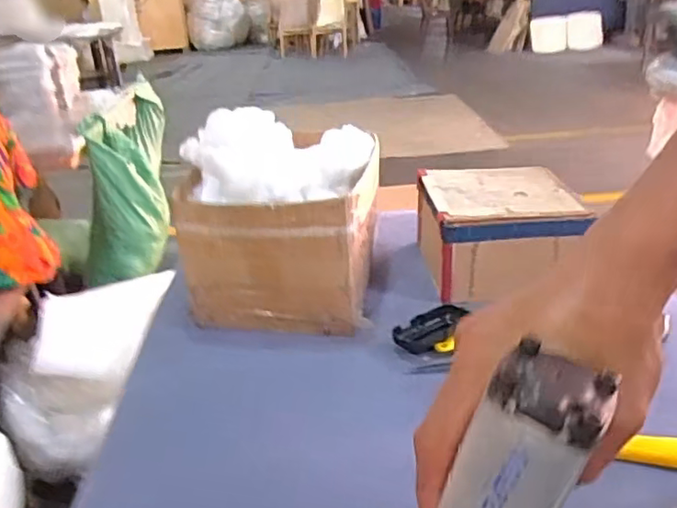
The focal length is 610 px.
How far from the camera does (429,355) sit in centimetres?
75.4

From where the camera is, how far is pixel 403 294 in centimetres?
92.4

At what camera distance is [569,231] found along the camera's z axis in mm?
835

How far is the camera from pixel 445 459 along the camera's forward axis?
0.276 m

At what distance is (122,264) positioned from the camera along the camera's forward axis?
2240 millimetres

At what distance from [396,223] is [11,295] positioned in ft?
3.579

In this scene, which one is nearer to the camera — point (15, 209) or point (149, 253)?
point (15, 209)

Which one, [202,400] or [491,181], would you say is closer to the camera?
[202,400]

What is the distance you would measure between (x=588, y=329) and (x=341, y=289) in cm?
53.9

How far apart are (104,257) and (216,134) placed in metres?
1.524

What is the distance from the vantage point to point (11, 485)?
1.315 m

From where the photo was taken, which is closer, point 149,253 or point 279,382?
point 279,382

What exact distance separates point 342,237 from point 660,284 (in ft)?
1.664

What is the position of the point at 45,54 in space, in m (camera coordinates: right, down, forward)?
(-1.180, -0.803, 2.406)

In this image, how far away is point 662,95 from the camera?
233.8 centimetres

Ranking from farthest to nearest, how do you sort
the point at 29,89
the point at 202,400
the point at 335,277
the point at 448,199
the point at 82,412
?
the point at 29,89 → the point at 82,412 → the point at 448,199 → the point at 335,277 → the point at 202,400

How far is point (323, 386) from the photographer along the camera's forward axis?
743 millimetres

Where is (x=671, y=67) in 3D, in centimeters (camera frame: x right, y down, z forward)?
(112.2, -63.0, 212.3)

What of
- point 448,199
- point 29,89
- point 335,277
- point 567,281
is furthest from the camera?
point 29,89

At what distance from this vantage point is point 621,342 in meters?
0.261

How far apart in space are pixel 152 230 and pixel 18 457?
1.019 metres

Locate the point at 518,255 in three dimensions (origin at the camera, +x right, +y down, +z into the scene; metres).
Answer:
(0.248, 0.003, 0.854)

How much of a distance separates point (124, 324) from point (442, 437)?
1.541m
